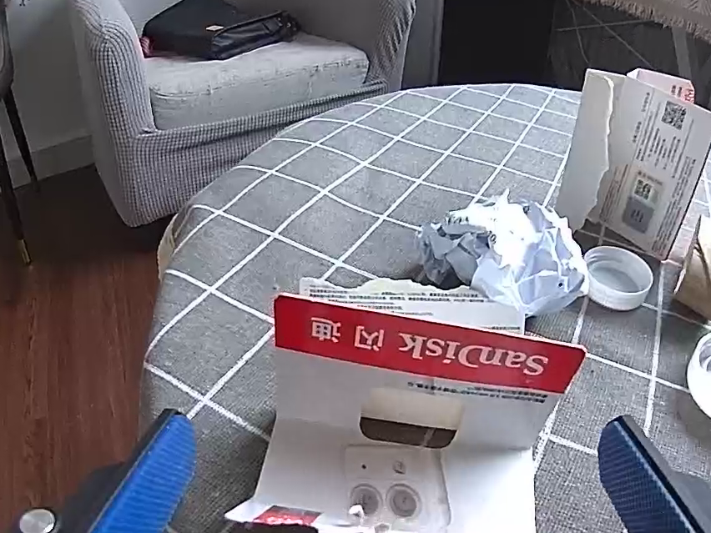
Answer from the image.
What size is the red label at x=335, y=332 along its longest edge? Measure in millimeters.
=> 74 millimeters.
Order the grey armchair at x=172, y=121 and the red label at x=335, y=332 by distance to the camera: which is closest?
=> The red label.
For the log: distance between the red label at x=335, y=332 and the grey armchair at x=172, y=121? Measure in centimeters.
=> 88.7 centimeters.
